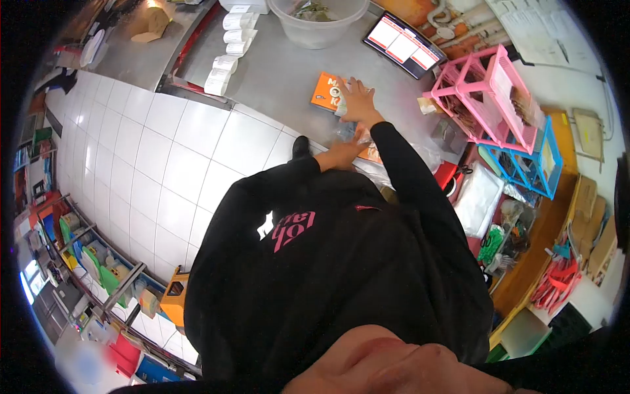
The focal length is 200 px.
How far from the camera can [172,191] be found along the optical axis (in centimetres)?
136.9

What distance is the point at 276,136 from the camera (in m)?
1.36

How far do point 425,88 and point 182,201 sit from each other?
1807mm

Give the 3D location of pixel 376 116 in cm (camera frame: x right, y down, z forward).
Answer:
(13.9, -22.1, 47.0)

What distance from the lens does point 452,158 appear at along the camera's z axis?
0.67 meters

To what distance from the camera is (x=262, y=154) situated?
1.39 meters

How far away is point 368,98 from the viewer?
18.68 inches

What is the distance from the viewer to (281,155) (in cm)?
139.9

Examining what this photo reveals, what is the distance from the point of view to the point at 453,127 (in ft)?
2.15

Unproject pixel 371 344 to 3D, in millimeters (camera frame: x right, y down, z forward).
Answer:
(30, 86, 98)

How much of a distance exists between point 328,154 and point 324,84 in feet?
0.81

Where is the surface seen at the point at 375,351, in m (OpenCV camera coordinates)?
(0.032, 0.091, 0.095)

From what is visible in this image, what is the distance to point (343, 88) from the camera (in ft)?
1.67

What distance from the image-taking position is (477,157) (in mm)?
664
